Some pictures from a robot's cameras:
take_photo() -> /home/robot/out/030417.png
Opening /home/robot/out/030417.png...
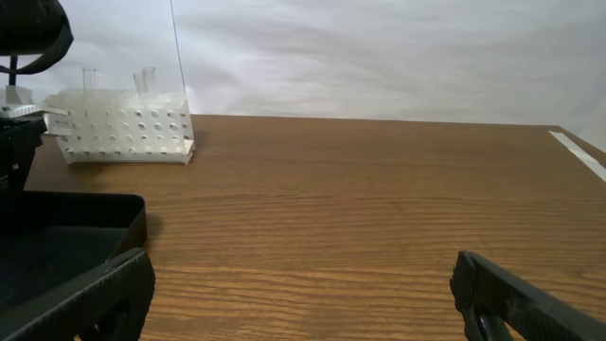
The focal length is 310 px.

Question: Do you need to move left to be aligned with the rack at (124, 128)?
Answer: Yes.

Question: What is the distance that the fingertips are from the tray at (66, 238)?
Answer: Roughly 34.1 cm.

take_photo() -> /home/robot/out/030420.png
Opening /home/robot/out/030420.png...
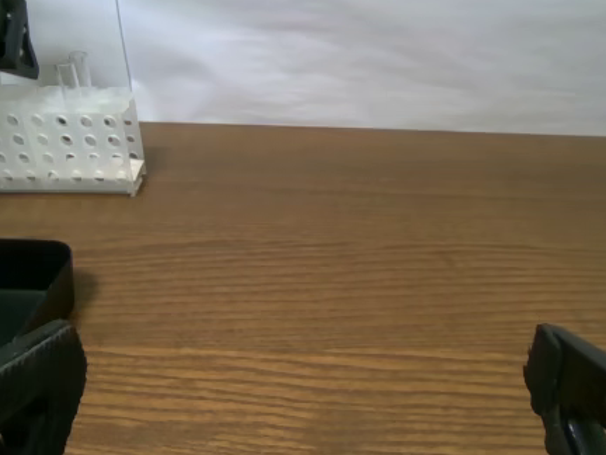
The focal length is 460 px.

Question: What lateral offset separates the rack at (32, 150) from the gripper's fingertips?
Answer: It's 26.5 cm to the left.

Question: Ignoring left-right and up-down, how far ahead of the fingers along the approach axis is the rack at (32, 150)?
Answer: 33.2 cm or so.

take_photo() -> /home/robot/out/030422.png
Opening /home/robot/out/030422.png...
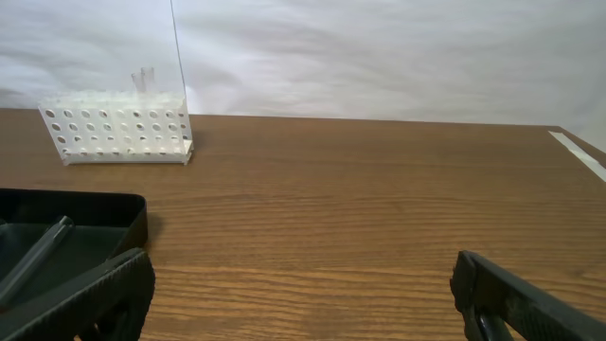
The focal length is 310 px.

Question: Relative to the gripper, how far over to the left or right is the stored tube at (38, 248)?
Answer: That's 26.6 cm to the left.

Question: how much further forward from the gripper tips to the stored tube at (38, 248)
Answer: Looks like 15.6 cm.

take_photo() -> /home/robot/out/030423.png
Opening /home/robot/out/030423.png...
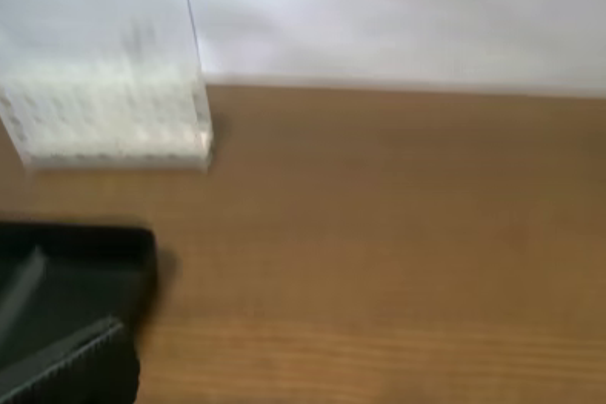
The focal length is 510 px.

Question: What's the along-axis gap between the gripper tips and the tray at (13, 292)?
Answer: Approx. 21.1 cm.

